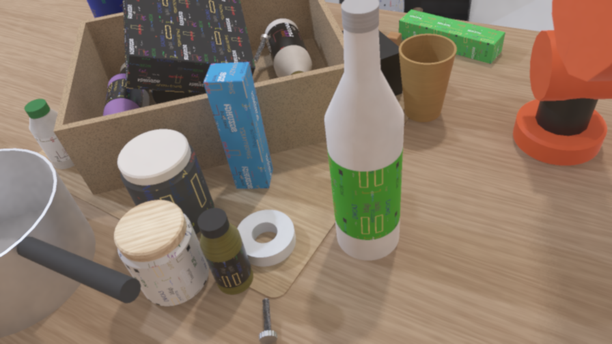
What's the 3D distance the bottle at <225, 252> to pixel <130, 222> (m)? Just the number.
0.108

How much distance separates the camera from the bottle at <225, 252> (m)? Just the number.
0.505

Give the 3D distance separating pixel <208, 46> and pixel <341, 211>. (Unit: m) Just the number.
0.308

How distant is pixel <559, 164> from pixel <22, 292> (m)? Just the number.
0.663

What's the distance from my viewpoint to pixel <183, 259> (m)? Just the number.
0.515

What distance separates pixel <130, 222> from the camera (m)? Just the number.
0.518

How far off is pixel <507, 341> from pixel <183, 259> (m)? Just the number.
0.341

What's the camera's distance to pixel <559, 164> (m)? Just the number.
0.640

